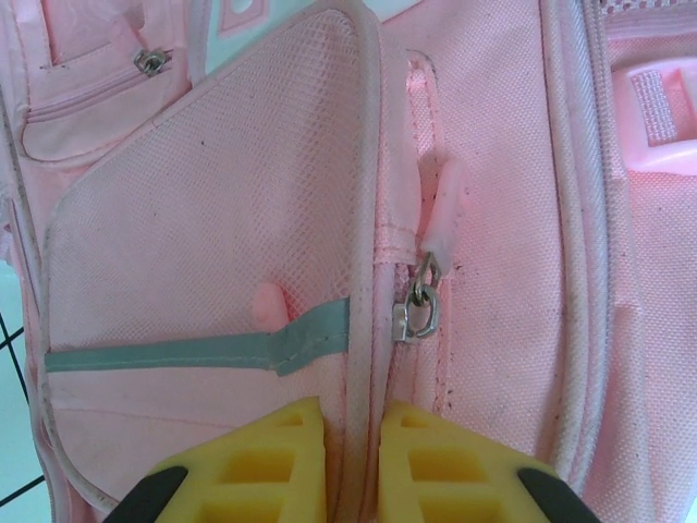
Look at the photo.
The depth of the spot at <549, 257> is 9.8 centimeters.
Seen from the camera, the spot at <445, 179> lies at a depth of 10.4 centimeters.
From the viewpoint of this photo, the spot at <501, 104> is 10.9 centimeters away.
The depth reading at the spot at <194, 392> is 13.1 centimeters.
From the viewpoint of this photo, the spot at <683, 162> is 10.8 centimeters away.
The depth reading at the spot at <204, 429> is 12.9 centimeters.
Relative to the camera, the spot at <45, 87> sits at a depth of 22.2 centimeters.
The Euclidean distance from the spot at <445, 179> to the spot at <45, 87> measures 22.8 centimeters.
